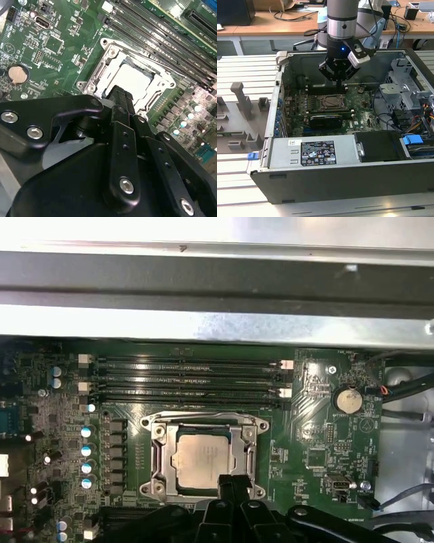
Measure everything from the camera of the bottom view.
<question>Give me the depth of pixel column 311, row 403. (Unit: cm) Round it. Say it as you would aloud.</question>
<answer>twenty-two centimetres</answer>
<question>Quick one: depth of the cpu at pixel column 204, row 458 in cm? Round it. Say it as you would aloud.</question>
<answer>twenty-one centimetres</answer>
<question>Give an estimate of the distance between the cpu at pixel column 204, row 458 and the coin battery at pixel column 349, row 399. (Unit: cm) Round it. Say it as you would aloud.</question>
<answer>twelve centimetres</answer>
